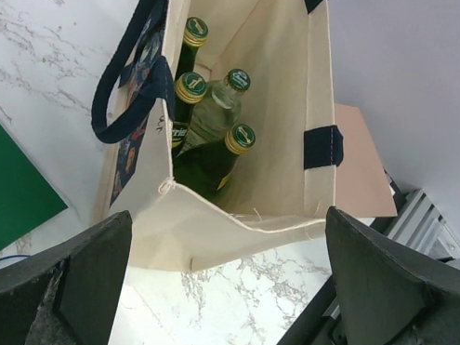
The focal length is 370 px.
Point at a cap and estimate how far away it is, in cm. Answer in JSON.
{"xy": [241, 135], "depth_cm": 34.7}
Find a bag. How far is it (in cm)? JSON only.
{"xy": [259, 1], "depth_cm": 46.2}
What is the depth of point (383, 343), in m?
0.092
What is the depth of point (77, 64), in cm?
49.9
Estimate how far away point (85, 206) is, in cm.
44.0
